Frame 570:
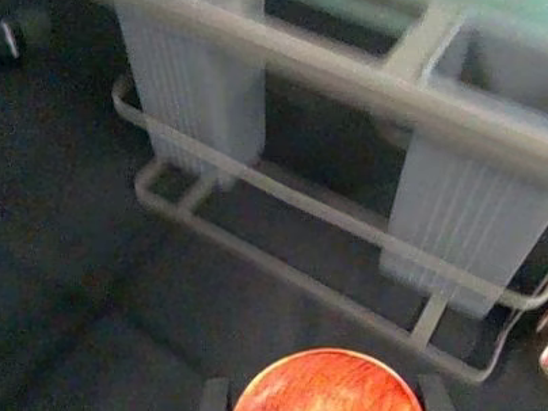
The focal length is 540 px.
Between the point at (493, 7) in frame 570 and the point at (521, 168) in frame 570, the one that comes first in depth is the point at (521, 168) in frame 570.
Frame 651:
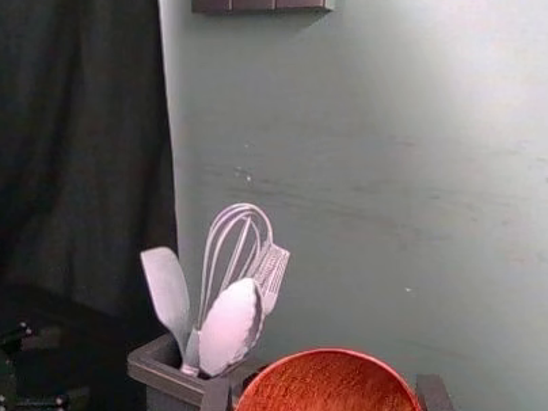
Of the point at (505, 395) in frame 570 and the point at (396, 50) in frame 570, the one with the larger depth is the point at (505, 395) in frame 570.
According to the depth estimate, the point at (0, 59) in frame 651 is 82.2 cm from the camera.
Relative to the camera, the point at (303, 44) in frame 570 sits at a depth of 19.7 cm.
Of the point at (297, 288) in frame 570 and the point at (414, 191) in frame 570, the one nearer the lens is the point at (414, 191) in frame 570.
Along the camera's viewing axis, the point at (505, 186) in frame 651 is 75.1 cm out.
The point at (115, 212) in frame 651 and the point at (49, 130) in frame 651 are 19.0 cm apart.
